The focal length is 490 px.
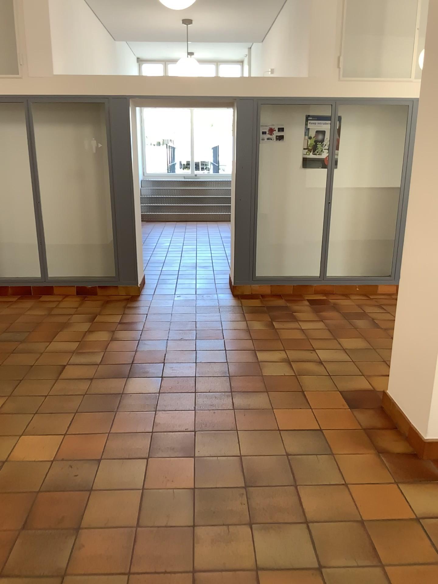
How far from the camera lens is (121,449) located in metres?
2.68

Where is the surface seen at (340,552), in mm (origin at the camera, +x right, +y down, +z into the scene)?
(505, 1104, 2010)

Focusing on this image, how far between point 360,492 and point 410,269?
1240 mm

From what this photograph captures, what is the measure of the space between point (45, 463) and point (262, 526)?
1.19 metres

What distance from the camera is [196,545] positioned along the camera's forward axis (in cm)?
204

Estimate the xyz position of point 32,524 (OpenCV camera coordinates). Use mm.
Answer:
(-823, 1057, 2145)

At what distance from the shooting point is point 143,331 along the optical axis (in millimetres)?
4500

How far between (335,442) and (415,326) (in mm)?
797

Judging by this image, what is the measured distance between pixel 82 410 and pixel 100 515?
979mm

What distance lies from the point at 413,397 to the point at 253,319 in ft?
7.20

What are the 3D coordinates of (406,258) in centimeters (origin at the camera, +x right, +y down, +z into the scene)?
(109, -16, 281)

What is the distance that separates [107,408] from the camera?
312 cm

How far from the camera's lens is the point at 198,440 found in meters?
2.78

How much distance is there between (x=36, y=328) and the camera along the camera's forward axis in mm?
4520

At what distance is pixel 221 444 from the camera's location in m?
2.74

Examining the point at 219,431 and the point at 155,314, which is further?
the point at 155,314

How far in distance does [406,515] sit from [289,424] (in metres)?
0.87

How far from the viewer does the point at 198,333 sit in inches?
175

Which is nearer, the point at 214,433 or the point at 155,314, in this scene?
the point at 214,433

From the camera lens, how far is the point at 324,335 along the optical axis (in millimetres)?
4395
